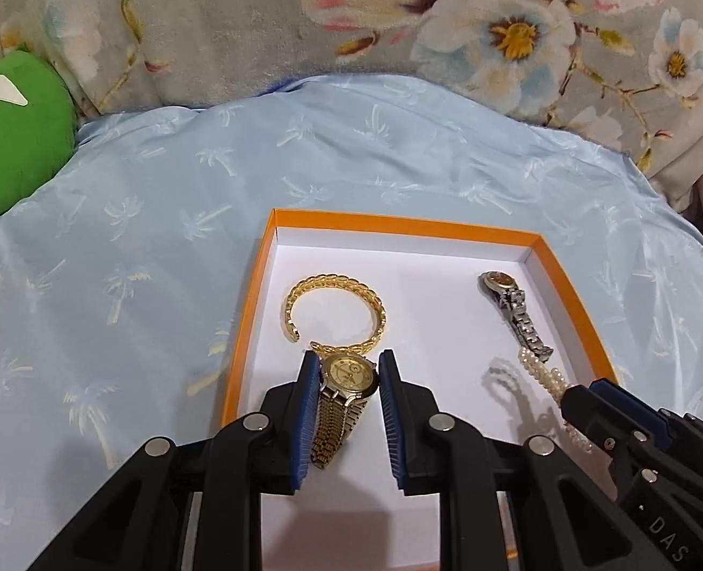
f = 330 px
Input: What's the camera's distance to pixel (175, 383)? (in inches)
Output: 6.0
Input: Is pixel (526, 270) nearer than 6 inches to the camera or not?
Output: No
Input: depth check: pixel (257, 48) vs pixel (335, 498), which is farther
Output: pixel (257, 48)
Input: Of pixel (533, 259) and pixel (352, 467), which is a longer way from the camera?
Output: pixel (533, 259)
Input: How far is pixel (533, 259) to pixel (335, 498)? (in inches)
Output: 8.6
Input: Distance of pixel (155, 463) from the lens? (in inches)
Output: 2.3
